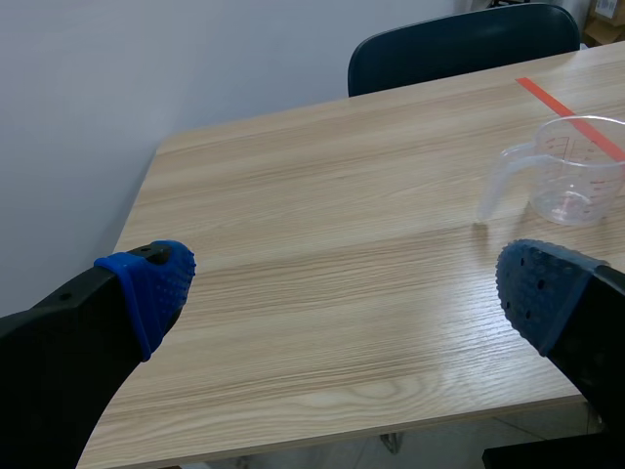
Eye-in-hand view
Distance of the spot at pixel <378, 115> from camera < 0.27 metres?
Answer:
nope
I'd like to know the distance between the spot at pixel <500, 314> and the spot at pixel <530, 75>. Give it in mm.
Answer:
518 millimetres
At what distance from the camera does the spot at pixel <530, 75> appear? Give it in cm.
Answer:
66.0 centimetres
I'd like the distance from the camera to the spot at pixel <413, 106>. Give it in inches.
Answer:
25.6 inches
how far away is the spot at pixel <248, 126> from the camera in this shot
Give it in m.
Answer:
0.701 metres
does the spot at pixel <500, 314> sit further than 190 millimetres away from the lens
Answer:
yep
